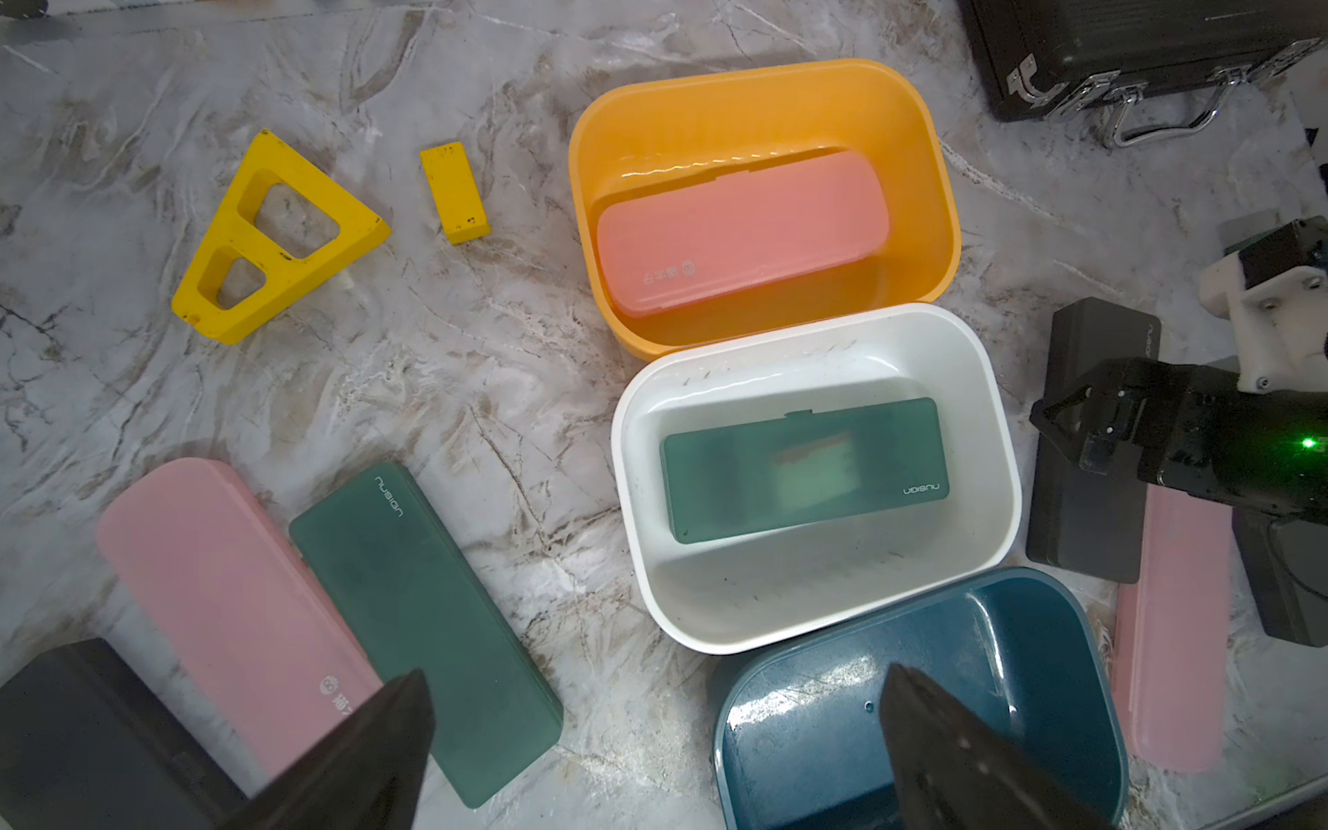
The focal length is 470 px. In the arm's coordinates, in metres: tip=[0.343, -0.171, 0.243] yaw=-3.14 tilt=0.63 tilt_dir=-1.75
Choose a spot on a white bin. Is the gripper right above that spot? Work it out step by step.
White bin: at (744, 592)
Spot straight below the gripper: (612, 562)
Error right in the image ≈ 0.089 m
Error up in the image ≈ -0.019 m
Image right, in the arm's axes = (cos(yaw), sin(yaw)) = (cos(-3.14), sin(-3.14)) = (-1.000, -0.002)
Image up, in the arm's axes = (-sin(yaw), cos(yaw)) = (0.002, -1.000)
Move = error right × image right + error up × image up = 0.089 × (-1.000, -0.002) + (-0.019) × (0.002, -1.000) = (-0.089, 0.019) m
New position = tip + move = (0.343, -0.171) + (-0.089, 0.019) = (0.254, -0.152) m
Length of the move = √((-0.089)² + 0.019²) = 0.091 m
Lined up (within 0.02 m)? 0.091 ≥ 0.02, so no
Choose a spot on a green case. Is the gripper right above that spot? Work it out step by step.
Green case: at (375, 543)
Spot straight below the gripper: (612, 562)
Error right in the image ≈ -0.145 m
Error up in the image ≈ 0.015 m
Image right, in the arm's axes = (cos(yaw), sin(yaw)) = (cos(-3.14), sin(-3.14)) = (-1.000, -0.002)
Image up, in the arm's axes = (-sin(yaw), cos(yaw)) = (0.002, -1.000)
Move = error right × image right + error up × image up = -0.145 × (-1.000, -0.002) + 0.015 × (0.002, -1.000) = (0.145, -0.015) m
New position = tip + move = (0.343, -0.171) + (0.145, -0.015) = (0.488, -0.186) m
Length of the move = √(0.145² + (-0.015)²) = 0.146 m
Lined up (within 0.02 m)? 0.146 ≥ 0.02, so no
